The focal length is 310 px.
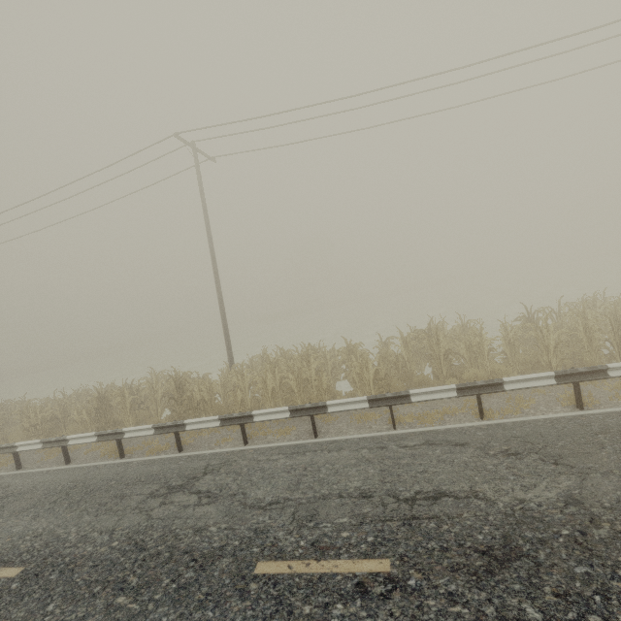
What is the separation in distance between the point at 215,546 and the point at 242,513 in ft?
2.27

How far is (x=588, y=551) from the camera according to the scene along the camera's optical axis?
3.44 metres

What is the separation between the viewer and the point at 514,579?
3.31 metres

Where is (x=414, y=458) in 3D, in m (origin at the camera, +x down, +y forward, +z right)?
(2.83, 5.94, 1.99)

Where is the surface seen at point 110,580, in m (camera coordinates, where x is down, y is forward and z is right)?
(3.85, 4.42, -2.85)

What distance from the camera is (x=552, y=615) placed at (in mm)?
2922

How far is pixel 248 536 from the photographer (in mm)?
4738

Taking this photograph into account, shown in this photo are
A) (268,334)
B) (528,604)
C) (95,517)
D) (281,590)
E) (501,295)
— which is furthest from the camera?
(268,334)

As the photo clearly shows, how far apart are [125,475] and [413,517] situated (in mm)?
6997

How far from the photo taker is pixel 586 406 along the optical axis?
22.8 ft

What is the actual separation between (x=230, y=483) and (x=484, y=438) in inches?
205

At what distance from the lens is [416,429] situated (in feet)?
23.6

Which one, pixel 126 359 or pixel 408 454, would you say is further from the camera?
pixel 126 359

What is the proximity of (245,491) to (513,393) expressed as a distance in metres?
7.24

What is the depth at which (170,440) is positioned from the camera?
33.1 feet

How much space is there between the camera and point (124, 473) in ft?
26.0

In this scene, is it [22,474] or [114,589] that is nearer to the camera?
[114,589]

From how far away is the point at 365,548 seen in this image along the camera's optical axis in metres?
4.08

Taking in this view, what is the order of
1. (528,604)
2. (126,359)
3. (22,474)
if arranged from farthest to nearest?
(126,359), (22,474), (528,604)

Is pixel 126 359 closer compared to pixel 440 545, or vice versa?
pixel 440 545

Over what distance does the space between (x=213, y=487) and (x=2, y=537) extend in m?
4.14

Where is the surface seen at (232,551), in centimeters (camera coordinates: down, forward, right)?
(349, 449, -113)
